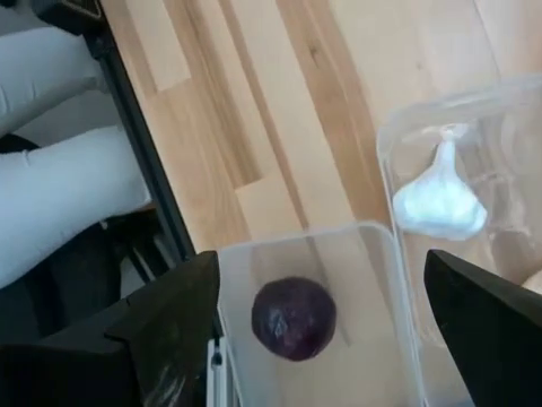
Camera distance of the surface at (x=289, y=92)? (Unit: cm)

29.3 cm

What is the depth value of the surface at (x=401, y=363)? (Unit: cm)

29.5 cm

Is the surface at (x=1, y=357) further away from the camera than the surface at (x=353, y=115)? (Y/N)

N

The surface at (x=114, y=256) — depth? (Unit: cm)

71.5 cm

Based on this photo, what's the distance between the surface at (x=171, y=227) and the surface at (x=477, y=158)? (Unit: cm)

25.8 cm

